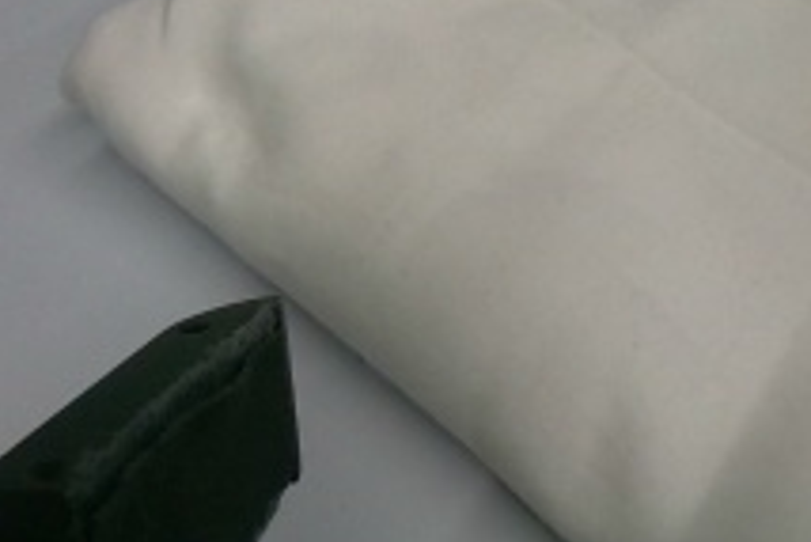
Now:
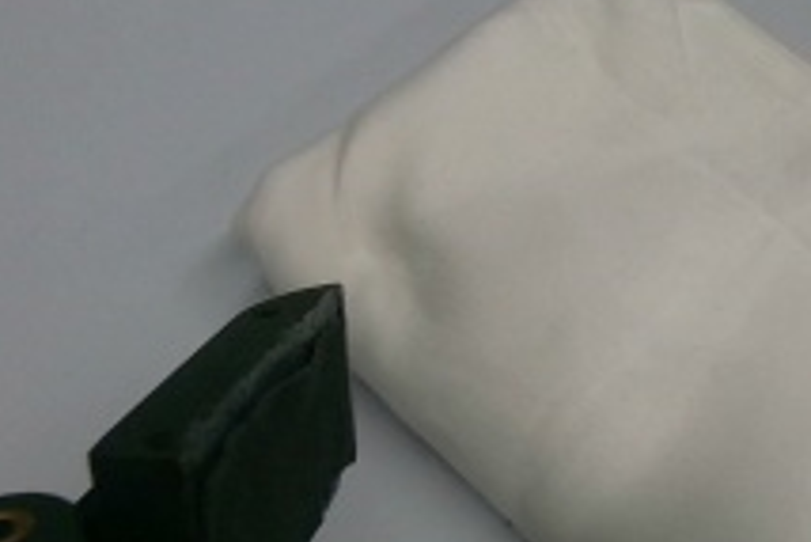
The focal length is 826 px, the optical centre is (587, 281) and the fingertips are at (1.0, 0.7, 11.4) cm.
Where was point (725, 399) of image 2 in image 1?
[571, 217]
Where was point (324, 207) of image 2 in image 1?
[153, 51]
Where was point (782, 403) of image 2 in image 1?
[630, 219]
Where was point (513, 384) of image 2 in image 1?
[347, 208]
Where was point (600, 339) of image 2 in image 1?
[440, 163]
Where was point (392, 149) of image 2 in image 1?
out of view
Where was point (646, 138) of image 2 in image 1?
out of view
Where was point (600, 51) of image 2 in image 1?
out of view
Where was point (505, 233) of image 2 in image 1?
[345, 68]
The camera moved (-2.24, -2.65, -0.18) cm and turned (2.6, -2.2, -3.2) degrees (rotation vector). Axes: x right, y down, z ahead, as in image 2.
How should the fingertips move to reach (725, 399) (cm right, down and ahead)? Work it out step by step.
Same point in image 1: (571, 217)
Lens distortion: small
Corrected for the turn = (571, 217) rotated by (-2.6, 2.2, 3.2) degrees = (605, 255)
Disparity in y = 255 - 399 = -144 px
Pixels from centre = 255 - 281 = -26 px
Depth = (focal length * move down - pixels from centre * move ahead) / disparity = (826 * (-2.65) - (-26) * (-0.18)) / (-144) = (-2188.9 - 4.68) / (-144) = -2193.58 / (-144) = 15.2 cm
Right of the camera = (x - centre x) * depth / focal length = (725 - 587) * 15.2 / 826 = 2.5 cm
Down from the camera = (y - centre y) * depth / focal length = (399 - 281) * 15.2 / 826 = 2.2 cm
From the fingertips = (right, down, depth) - fingertips = (2.5, 2.2, 15.2) - (1.0, 0.7, 11.4) = (1.5, 1.5, 3.8) cm
If I closed now, would that point be between the fingertips? no
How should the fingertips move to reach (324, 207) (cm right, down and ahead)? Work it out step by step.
Same point in image 1: (153, 51)
Lens distortion: small
Corrected for the turn = (153, 51) rotated by (-2.6, 2.2, 3.2) degrees = (210, 73)
Disparity in y = 73 - 207 = -134 px
Pixels from centre = 73 - 281 = -208 px
Depth = (focal length * move down - pixels from centre * move ahead) / disparity = (826 * (-2.65) - (-208) * (-0.18)) / (-134) = (-2188.9 - 37.44) / (-134) = -2226.34 / (-134) = 16.6 cm
Right of the camera = (x - centre x) * depth / focal length = (324 - 587) * 16.6 / 826 = -5.3 cm
Down from the camera = (y - centre y) * depth / focal length = (207 - 281) * 16.6 / 826 = -1.5 cm
From the fingertips = (right, down, depth) - fingertips = (-5.3, -1.5, 16.6) - (1.0, 0.7, 11.4) = (-6.3, -2.2, 5.2) cm
If I closed now, would that point be between the fingertips? no
